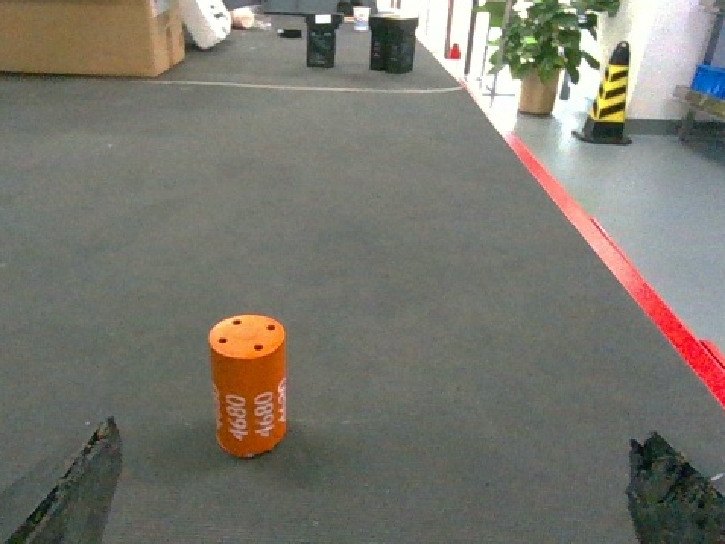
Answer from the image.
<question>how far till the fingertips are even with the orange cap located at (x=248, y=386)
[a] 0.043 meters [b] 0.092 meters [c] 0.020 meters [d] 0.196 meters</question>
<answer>d</answer>
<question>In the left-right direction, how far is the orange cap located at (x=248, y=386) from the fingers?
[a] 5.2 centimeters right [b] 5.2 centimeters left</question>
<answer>b</answer>
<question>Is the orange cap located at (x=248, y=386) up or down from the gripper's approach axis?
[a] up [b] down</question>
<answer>b</answer>
